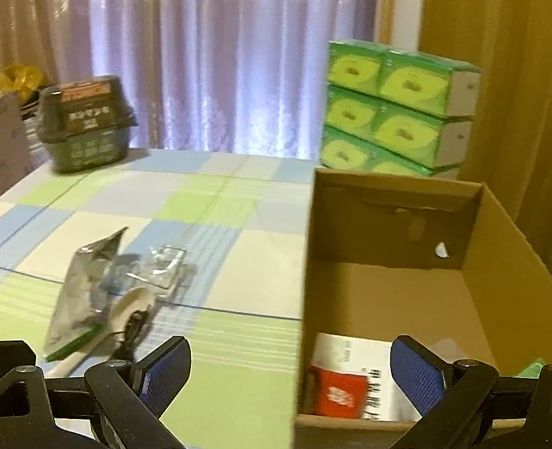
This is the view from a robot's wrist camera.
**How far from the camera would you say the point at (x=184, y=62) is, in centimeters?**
156.8 centimeters or so.

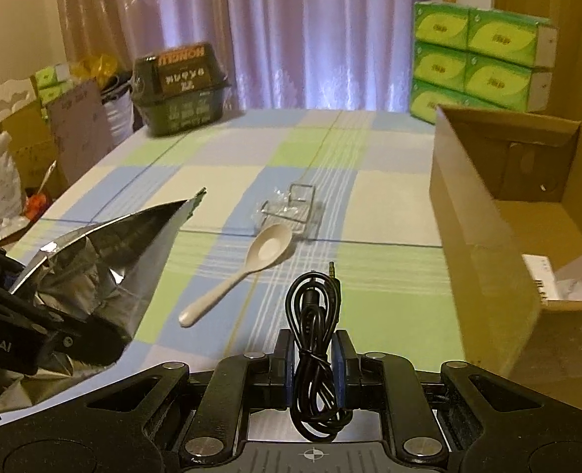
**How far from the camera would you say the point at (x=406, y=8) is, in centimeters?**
126.0 centimeters or so.

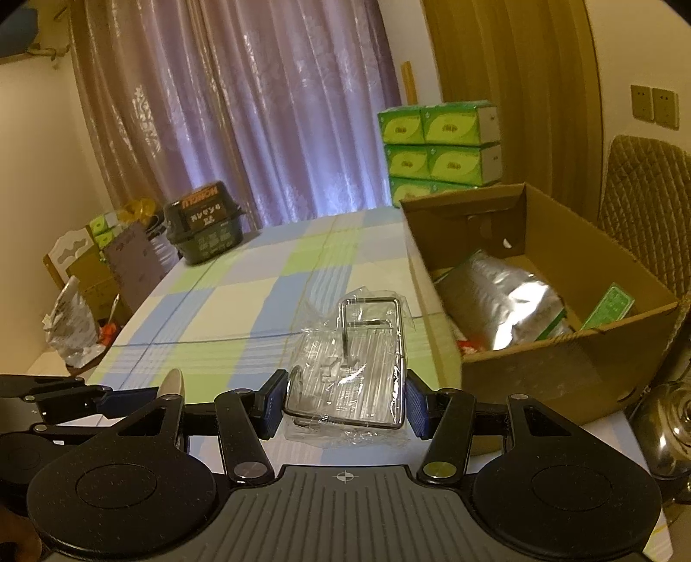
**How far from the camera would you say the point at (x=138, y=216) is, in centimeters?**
143.7 centimeters or so.

